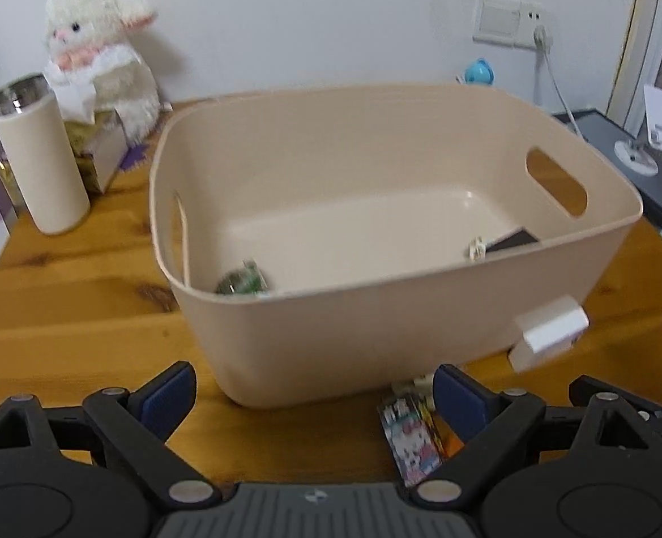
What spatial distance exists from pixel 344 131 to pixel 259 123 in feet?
0.232

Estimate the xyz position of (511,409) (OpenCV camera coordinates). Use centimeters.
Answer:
(4.3, 3.3, 9.0)

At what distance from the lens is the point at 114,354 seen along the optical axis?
0.268 metres

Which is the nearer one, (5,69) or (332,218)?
(332,218)

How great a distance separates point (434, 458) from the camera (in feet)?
0.639

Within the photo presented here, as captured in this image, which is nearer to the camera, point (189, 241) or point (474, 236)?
point (189, 241)

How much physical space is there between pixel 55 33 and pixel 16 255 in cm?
27.2

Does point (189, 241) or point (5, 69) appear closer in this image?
point (189, 241)

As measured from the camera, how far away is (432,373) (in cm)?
25.5

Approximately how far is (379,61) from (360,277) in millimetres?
435

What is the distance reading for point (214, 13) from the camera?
1.624 ft

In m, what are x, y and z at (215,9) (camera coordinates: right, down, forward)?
(-0.158, -0.361, 0.492)

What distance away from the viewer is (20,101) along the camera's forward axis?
267 mm

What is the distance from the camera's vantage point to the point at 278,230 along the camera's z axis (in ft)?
1.172

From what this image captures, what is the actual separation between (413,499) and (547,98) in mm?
849

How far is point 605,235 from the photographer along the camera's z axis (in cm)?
19.8

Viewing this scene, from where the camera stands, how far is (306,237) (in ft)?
1.155
